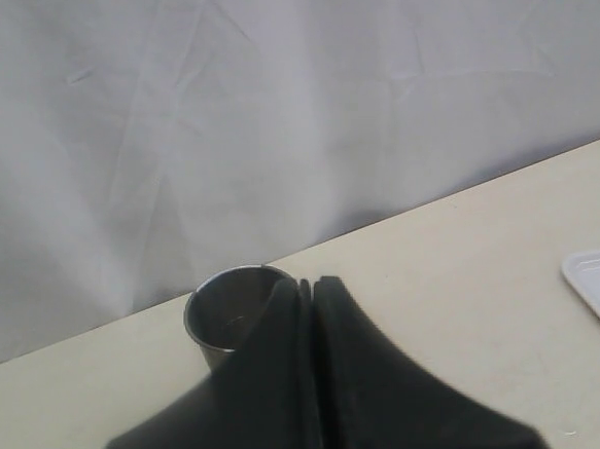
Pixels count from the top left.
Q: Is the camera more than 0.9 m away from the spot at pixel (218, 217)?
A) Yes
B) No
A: B
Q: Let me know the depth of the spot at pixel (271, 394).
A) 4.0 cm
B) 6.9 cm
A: B
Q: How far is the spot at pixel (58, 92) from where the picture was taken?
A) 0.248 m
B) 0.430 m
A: B
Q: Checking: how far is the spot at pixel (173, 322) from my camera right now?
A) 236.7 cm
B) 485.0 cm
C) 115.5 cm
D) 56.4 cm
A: D
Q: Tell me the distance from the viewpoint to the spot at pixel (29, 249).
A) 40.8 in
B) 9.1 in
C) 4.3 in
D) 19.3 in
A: D
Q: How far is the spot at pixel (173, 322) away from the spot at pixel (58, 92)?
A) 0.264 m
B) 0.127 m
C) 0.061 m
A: A
